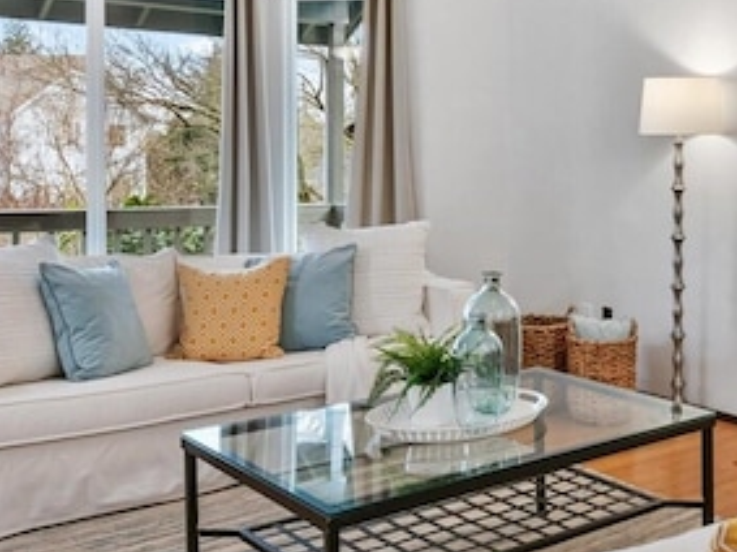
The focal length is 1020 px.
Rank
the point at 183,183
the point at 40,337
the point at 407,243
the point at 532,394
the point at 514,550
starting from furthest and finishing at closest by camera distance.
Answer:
the point at 183,183 > the point at 407,243 > the point at 40,337 > the point at 532,394 > the point at 514,550

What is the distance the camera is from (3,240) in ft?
16.6

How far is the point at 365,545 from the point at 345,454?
419 mm

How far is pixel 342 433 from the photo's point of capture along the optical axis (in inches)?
109

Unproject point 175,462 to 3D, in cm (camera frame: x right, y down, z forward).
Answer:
(-66, 64, 372)

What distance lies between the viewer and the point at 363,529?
2992 millimetres

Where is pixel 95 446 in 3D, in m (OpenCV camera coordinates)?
(-0.89, 0.55, 3.56)

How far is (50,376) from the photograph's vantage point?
12.2 feet

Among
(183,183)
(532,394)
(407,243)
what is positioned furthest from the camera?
(183,183)

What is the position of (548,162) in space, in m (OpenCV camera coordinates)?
(0.98, -0.61, 5.41)

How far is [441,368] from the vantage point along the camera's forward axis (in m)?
2.72

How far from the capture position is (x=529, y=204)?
556 cm

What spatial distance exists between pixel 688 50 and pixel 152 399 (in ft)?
9.34

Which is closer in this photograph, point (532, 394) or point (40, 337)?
point (532, 394)

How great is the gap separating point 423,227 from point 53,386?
5.44 ft

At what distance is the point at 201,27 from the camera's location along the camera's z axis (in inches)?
218

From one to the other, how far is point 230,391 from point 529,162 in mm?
2482

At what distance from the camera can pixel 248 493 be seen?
12.2ft

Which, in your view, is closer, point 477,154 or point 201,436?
point 201,436

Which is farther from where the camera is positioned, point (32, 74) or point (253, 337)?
point (32, 74)

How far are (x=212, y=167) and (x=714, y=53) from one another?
106 inches

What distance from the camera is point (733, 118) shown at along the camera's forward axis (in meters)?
4.42

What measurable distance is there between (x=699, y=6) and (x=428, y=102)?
1.54 metres
